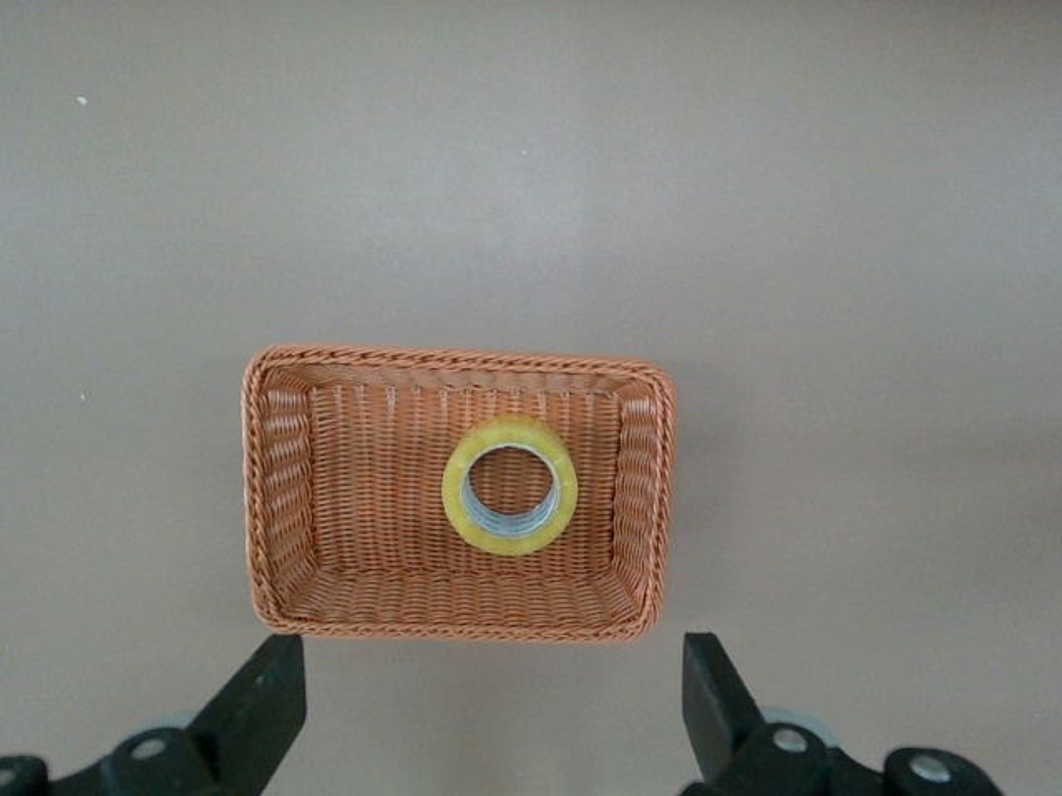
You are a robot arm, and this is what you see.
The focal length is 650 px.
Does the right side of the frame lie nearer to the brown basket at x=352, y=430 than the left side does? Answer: no
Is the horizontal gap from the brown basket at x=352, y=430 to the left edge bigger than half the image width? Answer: no
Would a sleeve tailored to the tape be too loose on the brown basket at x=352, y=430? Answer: no
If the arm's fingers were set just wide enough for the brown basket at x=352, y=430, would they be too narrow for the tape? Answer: no
